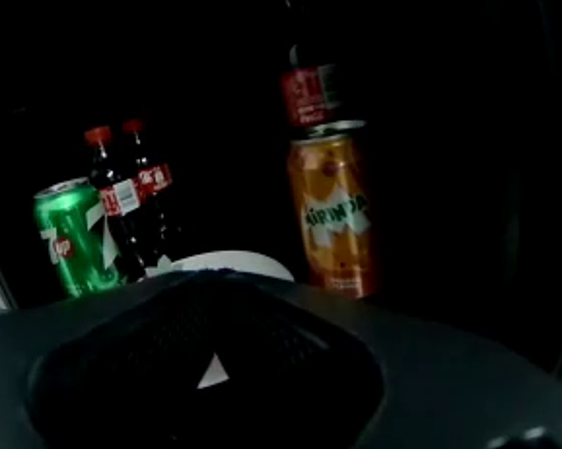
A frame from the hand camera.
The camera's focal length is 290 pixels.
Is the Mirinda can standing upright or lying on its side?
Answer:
Standing upright
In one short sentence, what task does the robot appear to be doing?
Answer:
It seems to be reaching toward a group of canned and bottled drinks, perhaps to pick one up.
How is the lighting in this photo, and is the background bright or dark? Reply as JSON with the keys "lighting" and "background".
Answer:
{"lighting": "dim", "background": "dark"}
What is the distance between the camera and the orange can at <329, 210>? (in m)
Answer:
0.173
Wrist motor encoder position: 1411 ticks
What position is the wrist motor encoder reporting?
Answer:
1411 ticks
